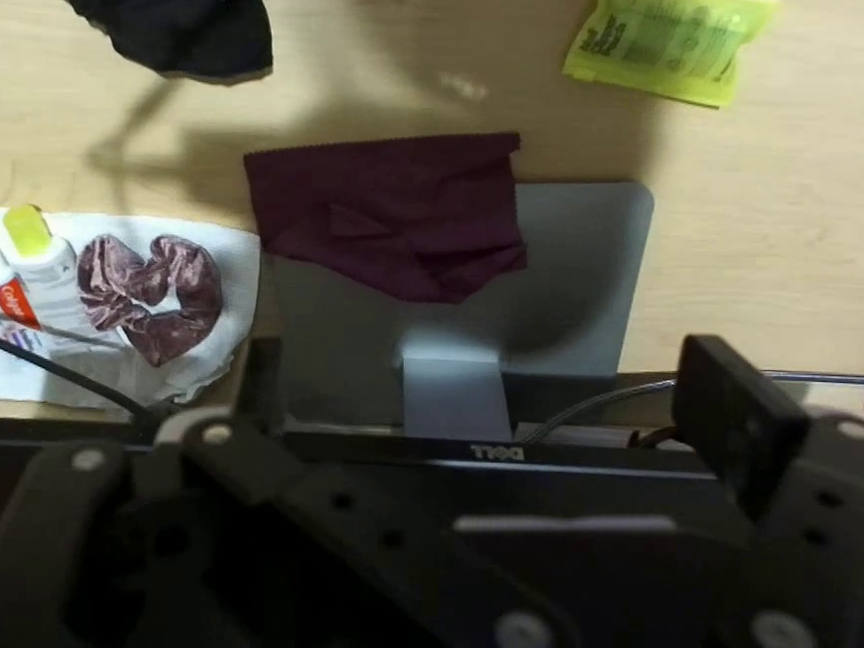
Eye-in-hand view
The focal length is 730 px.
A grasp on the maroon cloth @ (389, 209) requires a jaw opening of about 10 cm.
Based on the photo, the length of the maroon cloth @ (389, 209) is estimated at 16 cm.
